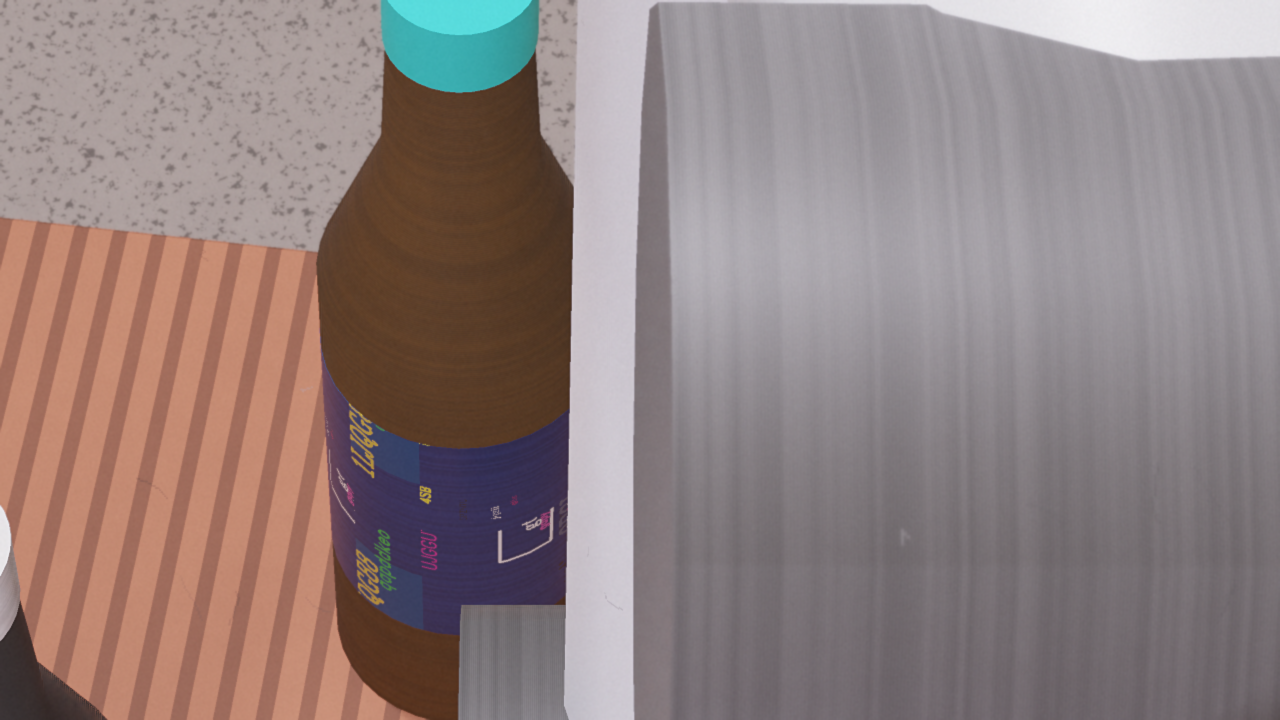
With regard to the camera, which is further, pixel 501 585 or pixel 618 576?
pixel 501 585

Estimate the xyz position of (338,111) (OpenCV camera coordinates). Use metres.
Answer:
(-0.168, -0.139, 2.221)

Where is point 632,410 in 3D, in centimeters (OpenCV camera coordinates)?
(-0.1, 0.7, 57.9)

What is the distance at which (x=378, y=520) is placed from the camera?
33.69 inches

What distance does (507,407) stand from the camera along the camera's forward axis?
2.667 ft

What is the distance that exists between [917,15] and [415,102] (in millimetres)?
357

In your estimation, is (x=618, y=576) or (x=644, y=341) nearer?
(x=644, y=341)

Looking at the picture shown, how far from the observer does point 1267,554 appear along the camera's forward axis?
0.372 metres

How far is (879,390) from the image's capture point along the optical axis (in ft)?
1.224

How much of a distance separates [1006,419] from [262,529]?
58.6 centimetres

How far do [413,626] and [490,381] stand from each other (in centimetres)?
10.0

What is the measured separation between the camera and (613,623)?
23.92 inches

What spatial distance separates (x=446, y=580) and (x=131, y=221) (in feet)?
4.379

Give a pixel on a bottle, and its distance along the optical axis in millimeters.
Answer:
[447, 350], 798 millimeters

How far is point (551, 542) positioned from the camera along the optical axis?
86.6 cm

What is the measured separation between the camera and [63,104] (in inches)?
87.32

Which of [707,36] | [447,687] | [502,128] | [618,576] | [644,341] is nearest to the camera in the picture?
[707,36]

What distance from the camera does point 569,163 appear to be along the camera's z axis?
7.237 ft
